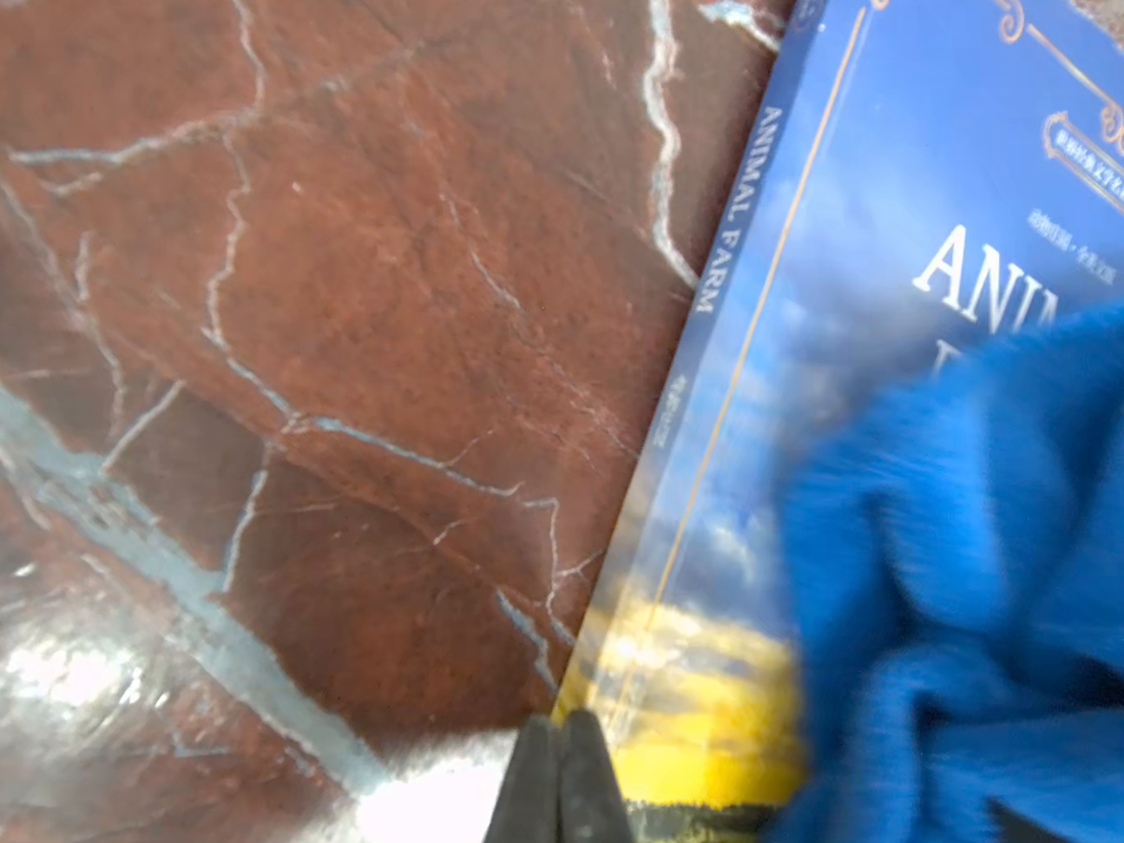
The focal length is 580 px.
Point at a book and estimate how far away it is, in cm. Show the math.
Location: (976, 182)
Opposite edges: (559, 704), (1113, 43)
Size in pixels = √((1113 - 559)² + (704 - 43)²) = 862 px
Physical size ≈ 16.9 cm
Depth = focal length × physical size / size in pixels = 580 × 16.9 / 862 = 11.4 cm
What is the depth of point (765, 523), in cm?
10.4
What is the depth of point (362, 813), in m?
0.095
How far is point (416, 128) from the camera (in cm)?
8.5
